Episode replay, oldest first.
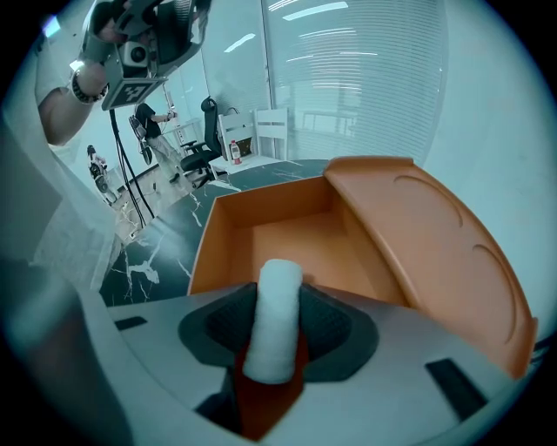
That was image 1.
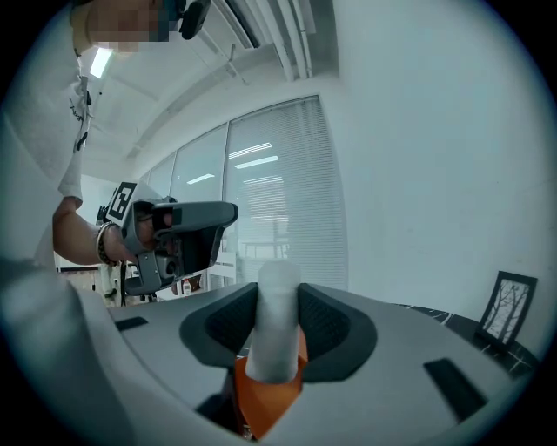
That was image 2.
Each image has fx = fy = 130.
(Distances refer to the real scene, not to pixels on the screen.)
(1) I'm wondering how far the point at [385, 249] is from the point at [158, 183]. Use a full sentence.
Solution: distance from the point at [158, 183] to the point at [385, 249] is roughly 318.4 cm
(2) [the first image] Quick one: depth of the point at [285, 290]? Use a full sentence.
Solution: The distance from the camera to the point at [285, 290] comes out to 9.1 cm.
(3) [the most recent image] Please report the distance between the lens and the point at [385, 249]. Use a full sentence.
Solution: The camera sees the point at [385, 249] at a depth of 80.4 cm.
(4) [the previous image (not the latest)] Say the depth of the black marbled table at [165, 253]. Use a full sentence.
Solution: Along the camera's viewing axis, the black marbled table at [165, 253] is 14.8 cm out.
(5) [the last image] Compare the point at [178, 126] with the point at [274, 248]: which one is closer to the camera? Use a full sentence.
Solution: The point at [178, 126] and the point at [274, 248] differ in depth, and the closer of them is the point at [274, 248].
